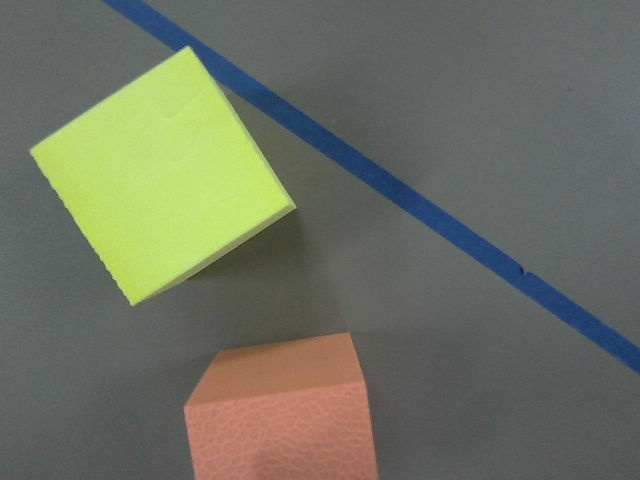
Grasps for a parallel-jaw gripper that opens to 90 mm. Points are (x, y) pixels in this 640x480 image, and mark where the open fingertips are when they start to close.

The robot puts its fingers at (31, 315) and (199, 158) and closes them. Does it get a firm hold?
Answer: No

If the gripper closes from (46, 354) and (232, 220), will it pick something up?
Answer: No

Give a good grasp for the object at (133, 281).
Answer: [[136, 306], [312, 151]]

